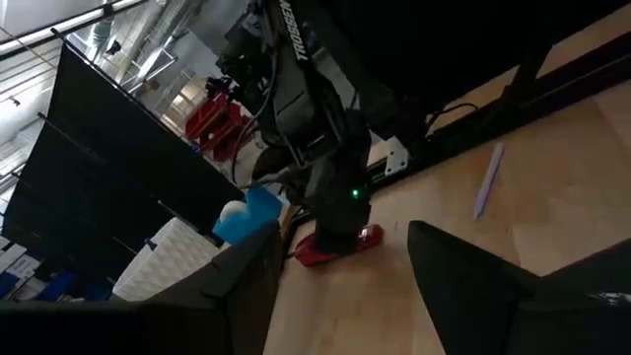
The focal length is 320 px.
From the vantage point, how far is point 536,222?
35.0 cm

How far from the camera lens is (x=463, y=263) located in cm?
7.6

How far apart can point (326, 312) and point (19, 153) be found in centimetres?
444.4

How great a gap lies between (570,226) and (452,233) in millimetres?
132

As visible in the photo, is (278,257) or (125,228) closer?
(278,257)

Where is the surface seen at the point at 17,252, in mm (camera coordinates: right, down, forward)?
(-2725, 663, 2864)

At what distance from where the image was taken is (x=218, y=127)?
348.4 centimetres

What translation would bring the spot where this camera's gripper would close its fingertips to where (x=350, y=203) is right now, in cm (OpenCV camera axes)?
(2.7, 0.7, 24.8)

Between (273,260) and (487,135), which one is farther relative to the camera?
(487,135)

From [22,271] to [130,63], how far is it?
2.604 m

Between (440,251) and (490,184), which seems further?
(490,184)

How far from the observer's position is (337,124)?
0.364 meters

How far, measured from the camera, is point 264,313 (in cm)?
8.3

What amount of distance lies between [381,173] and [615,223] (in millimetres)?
369

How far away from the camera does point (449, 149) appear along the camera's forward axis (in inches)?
20.66

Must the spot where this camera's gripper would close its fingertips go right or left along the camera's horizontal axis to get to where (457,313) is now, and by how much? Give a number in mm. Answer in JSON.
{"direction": "right", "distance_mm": 25}

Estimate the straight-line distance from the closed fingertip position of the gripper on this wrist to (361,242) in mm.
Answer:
434

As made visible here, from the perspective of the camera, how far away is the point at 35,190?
206.6 cm

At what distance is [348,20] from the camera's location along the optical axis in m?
0.535

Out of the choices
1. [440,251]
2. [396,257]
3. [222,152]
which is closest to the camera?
[440,251]

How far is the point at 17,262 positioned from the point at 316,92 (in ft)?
12.337

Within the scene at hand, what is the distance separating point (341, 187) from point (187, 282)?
0.958ft

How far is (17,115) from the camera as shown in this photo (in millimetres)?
3346

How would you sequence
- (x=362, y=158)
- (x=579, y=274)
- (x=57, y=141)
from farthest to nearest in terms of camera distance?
1. (x=57, y=141)
2. (x=362, y=158)
3. (x=579, y=274)

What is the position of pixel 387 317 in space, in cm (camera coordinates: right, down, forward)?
(9.0, 17.5, 40.7)

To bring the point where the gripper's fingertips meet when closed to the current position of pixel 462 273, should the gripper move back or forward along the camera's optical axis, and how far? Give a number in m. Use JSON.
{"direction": "back", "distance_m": 0.033}

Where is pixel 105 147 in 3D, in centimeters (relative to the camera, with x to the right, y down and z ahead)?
(-120.1, -18.4, 178.6)
